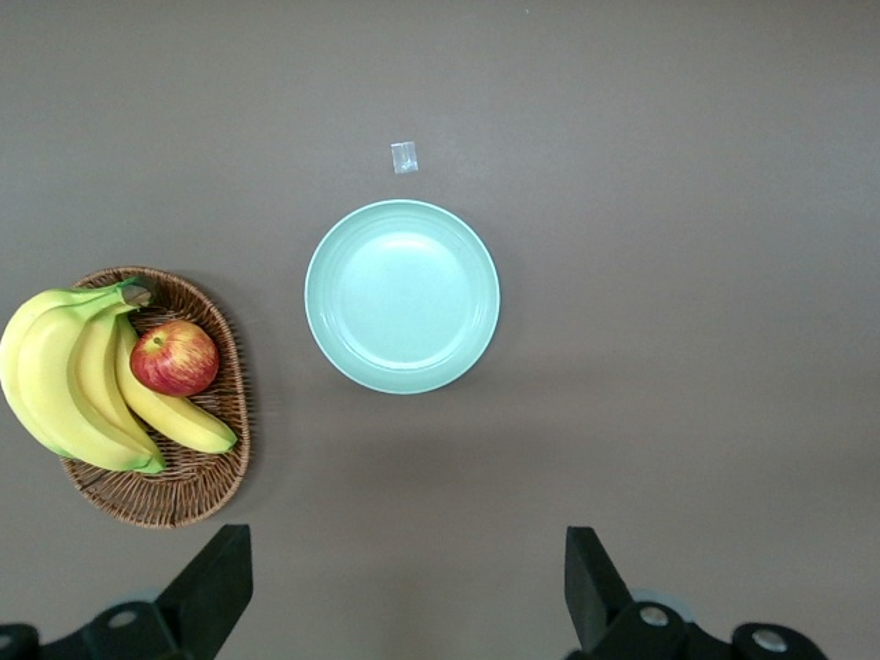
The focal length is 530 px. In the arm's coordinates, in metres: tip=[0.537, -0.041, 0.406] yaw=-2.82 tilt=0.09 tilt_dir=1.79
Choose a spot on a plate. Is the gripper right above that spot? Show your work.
Plate: pixel (402, 278)
Spot straight below the gripper: (438, 328)
Offset right in the picture ≈ -0.036 m
Offset up in the picture ≈ 0.053 m
Picture right, in the arm's axes = (cos(yaw), sin(yaw)) = (cos(-2.82), sin(-2.82)) = (-0.949, -0.316)
Picture up, in the arm's axes = (-sin(yaw), cos(yaw)) = (0.316, -0.949)
Move = offset right * picture right + offset up * picture up = -0.036 * (-0.949, -0.316) + 0.053 * (0.316, -0.949) = (0.051, -0.039) m
New position = tip + move = (0.537, -0.041) + (0.051, -0.039) = (0.588, -0.080) m
Distance to move = sqrt(0.051^2 + (-0.039)^2) = 0.064 m
Lined up (within 0.02 m)? 0.064 >= 0.02, so no
